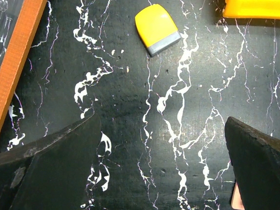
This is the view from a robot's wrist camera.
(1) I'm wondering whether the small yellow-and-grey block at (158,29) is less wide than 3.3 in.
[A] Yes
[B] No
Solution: [A] Yes
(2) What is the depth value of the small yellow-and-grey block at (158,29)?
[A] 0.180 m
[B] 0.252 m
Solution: [B] 0.252 m
